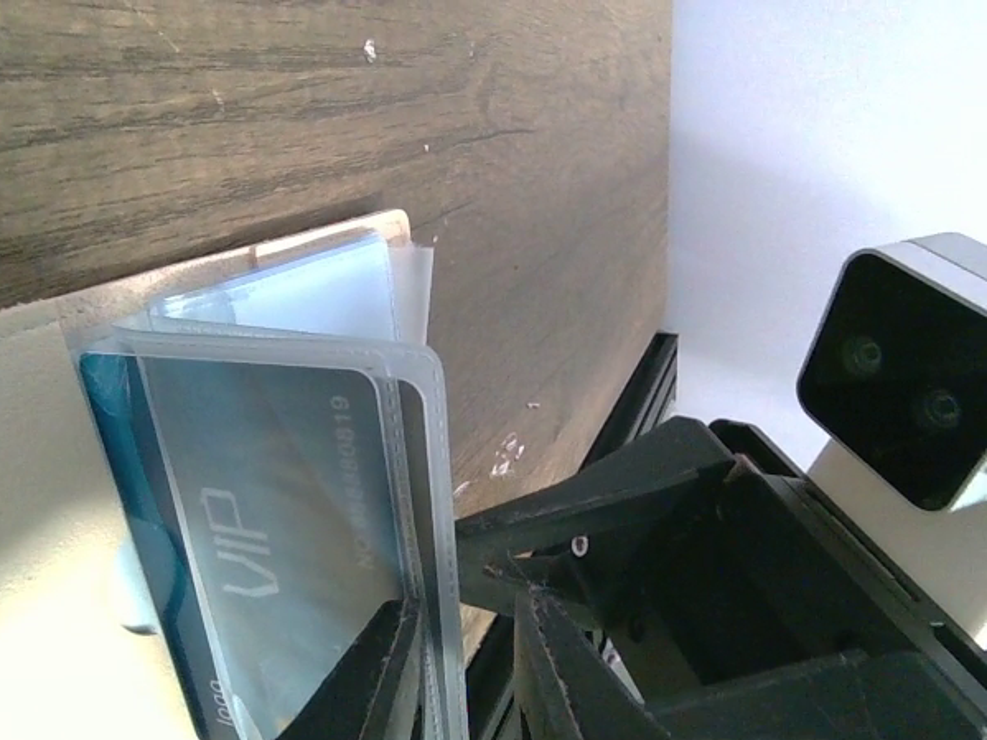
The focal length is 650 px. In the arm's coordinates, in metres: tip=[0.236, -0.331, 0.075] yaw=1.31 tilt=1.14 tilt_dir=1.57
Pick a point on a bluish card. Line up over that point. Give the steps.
Bluish card: at (271, 544)
Spot straight below the gripper: (334, 601)
Gap right in the picture ≈ -0.004 m
Gap up in the picture ≈ 0.009 m
Picture right, in the arm's axes = (cos(yaw), sin(yaw)) = (cos(1.31), sin(1.31)) = (0.258, 0.966)
Picture up, in the arm's axes = (-sin(yaw), cos(yaw)) = (-0.966, 0.258)
Move = gap right · picture right + gap up · picture up = -0.004 · (0.258, 0.966) + 0.009 · (-0.966, 0.258) = (-0.010, -0.002) m
Goal = tip + move = (0.236, -0.331) + (-0.010, -0.002) = (0.226, -0.333) m
Length of the move = √((-0.010)² + (-0.002)²) = 0.010 m
Lined up to begin with (within 0.02 m)? 0.010 < 0.02, so yes
